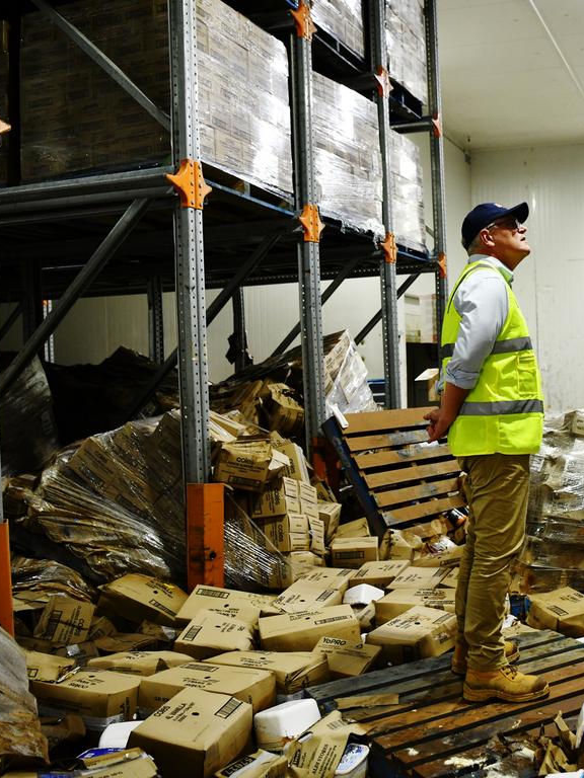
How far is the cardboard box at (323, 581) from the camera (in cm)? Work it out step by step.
Edges: (290, 588), (355, 570)
Physical span: about 37.0 cm
Apparent span = sqrt((355 - 290)^2 + (588 - 570)^2) = 67 px
Focal length: about 840 px
Depth = focal length * physical span / apparent span = 840 * 37.0 / 67 = 463.9 cm
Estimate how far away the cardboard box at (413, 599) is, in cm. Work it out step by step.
Edges: (375, 610), (453, 599)
Physical span: about 38.5 cm
Apparent span = sqrt((453 - 375)^2 + (610 - 599)^2) = 79 px
Depth = focal length * physical span / apparent span = 840 * 38.5 / 79 = 409.4 cm
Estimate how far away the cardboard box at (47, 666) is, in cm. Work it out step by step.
Edges: (26, 663), (76, 666)
Physical span: about 20.3 cm
Apparent span = sqrt((76 - 26)^2 + (666 - 663)^2) = 50 px
Depth = focal length * physical span / apparent span = 840 * 20.3 / 50 = 341.0 cm
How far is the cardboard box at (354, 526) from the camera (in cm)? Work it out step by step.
Edges: (334, 535), (369, 527)
Physical span: about 24.2 cm
Apparent span = sqrt((369 - 334)^2 + (535 - 527)^2) = 36 px
Depth = focal length * physical span / apparent span = 840 * 24.2 / 36 = 564.7 cm
